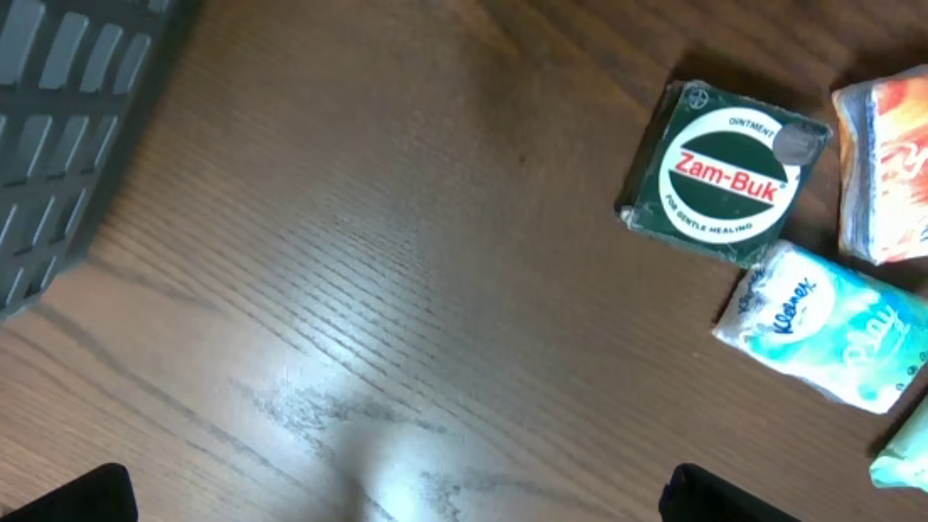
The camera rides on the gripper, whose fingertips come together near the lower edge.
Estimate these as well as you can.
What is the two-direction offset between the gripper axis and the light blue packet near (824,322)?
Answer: 18.6 cm right / 3.7 cm down
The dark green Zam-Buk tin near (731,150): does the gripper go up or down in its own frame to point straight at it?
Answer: up
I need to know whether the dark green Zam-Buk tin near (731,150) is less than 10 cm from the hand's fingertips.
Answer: no
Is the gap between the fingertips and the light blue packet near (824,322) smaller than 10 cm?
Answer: no
